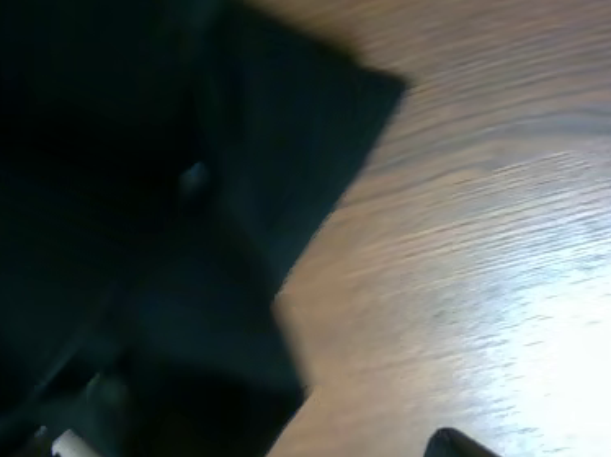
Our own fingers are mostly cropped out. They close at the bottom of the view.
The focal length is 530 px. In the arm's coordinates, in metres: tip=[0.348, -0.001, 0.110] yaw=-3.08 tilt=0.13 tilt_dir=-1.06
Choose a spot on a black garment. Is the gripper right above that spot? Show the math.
Black garment: pixel (67, 144)
Where the gripper would land: (258, 254)
Offset right in the picture ~ -0.076 m
Offset up in the picture ~ 0.042 m
Picture right, in the arm's axes = (cos(yaw), sin(yaw)) = (cos(-3.08), sin(-3.08)) = (-0.998, -0.062)
Picture up, in the arm's axes = (-sin(yaw), cos(yaw)) = (0.062, -0.998)
Move = offset right * picture right + offset up * picture up = -0.076 * (-0.998, -0.062) + 0.042 * (0.062, -0.998) = (0.078, -0.037) m
New position = tip + move = (0.348, -0.001) + (0.078, -0.037) = (0.426, -0.038) m
Length of the move = sqrt(0.078**2 + (-0.037)**2) = 0.086 m
Lined up (within 0.02 m)? 0.086 >= 0.02, so no
